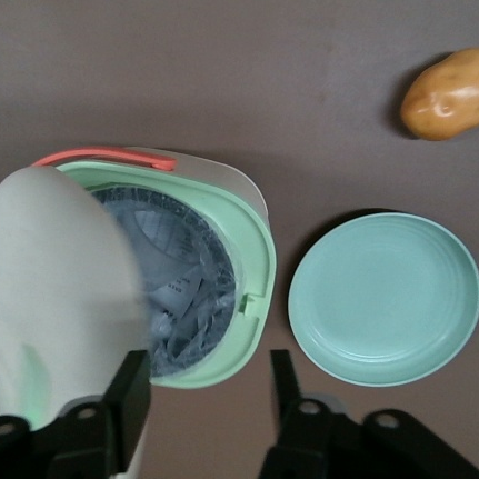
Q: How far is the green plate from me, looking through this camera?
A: Approximately 46.2 cm.
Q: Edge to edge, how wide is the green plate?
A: Maybe 19.7 cm.
